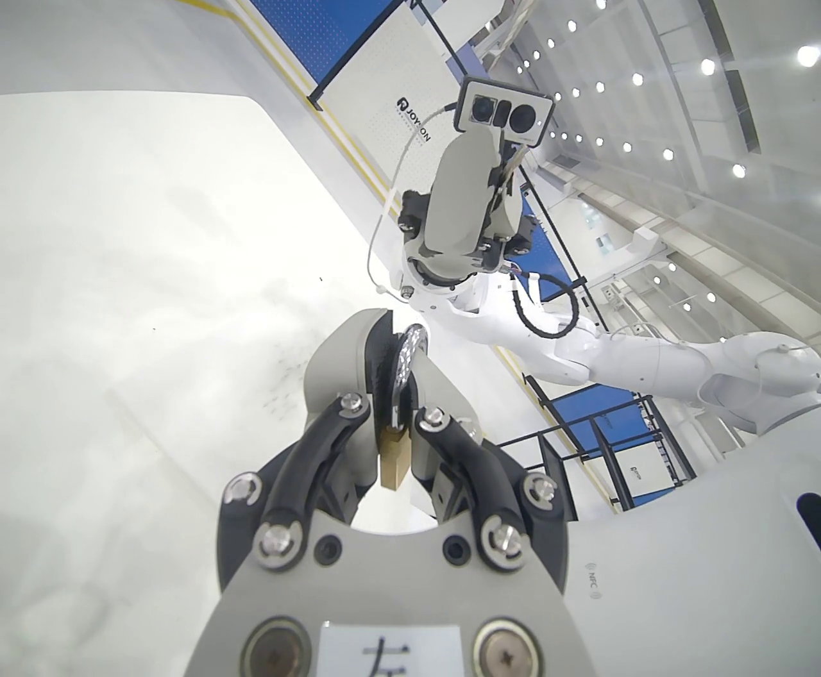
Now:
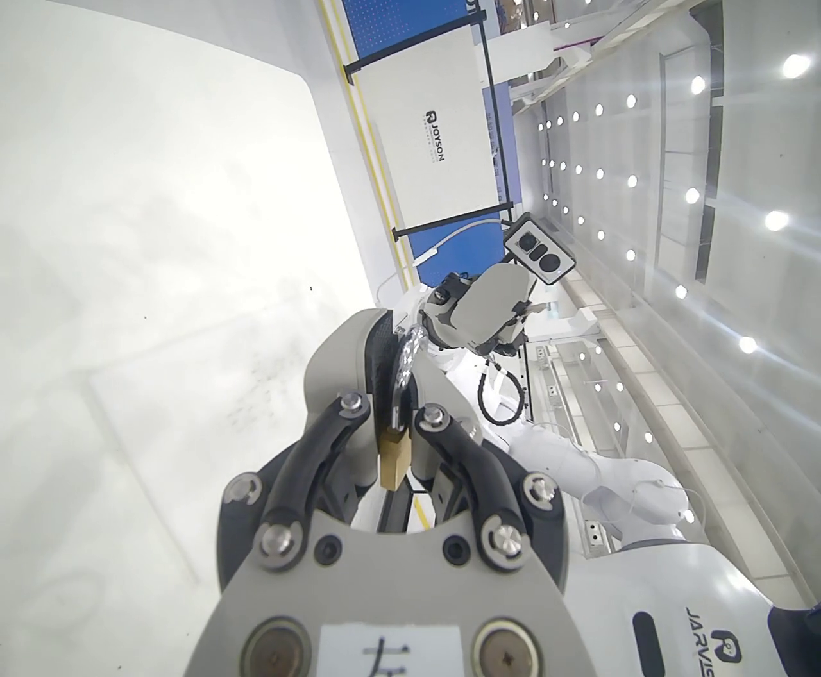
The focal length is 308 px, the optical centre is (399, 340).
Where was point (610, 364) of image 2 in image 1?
[692, 277]
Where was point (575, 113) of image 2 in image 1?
[548, 40]
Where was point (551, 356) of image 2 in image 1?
[622, 293]
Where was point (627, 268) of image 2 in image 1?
[670, 170]
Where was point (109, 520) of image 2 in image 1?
[162, 516]
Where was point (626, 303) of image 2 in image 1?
[684, 206]
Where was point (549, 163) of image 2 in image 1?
hidden
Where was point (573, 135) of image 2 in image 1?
[556, 62]
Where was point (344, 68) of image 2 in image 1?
[307, 98]
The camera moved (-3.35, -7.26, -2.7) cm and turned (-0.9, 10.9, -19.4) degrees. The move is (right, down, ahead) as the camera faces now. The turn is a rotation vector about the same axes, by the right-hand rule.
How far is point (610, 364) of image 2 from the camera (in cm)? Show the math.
Same point in image 1: (692, 277)
Lens distortion: too large to triangulate
Depth ≈ 531.3 cm
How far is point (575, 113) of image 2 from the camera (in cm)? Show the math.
Same point in image 1: (548, 40)
Lens distortion: too large to triangulate
Depth ≈ 566.0 cm
